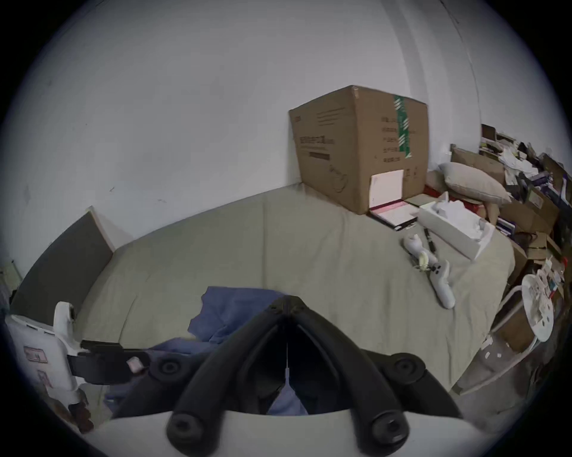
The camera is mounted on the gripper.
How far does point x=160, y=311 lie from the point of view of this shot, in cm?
approx. 36.2 cm
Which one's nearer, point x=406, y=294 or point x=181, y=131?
point x=406, y=294
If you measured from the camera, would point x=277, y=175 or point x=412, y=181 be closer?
point x=412, y=181
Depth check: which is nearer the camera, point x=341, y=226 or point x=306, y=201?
point x=341, y=226
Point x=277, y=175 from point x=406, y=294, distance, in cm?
approx. 96.2 cm
